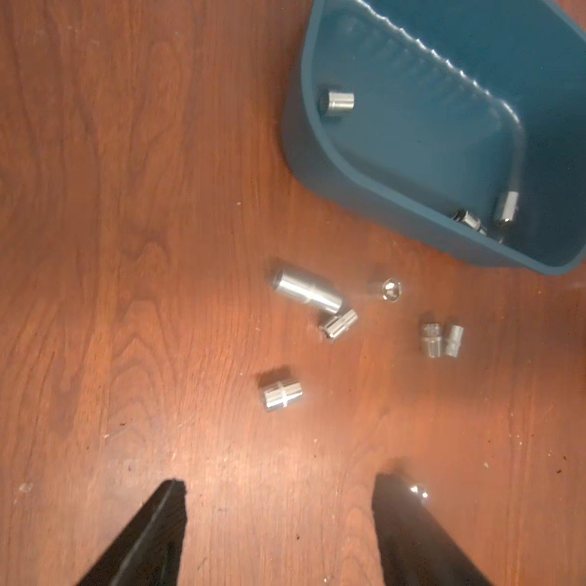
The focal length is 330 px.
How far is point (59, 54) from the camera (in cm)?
18.8
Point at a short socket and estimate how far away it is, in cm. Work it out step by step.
Pixel: (285, 391)
Edges: (262, 400), (301, 389)
Apparent size = √((301 − 262)² + (400 − 389)²) = 41 px
Actual size ≈ 2.7 cm
Distance from the camera = focal length × actual size ÷ apparent size = 330 × 2.7 ÷ 41 = 21.7 cm
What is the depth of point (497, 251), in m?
0.213
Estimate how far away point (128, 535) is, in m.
0.070
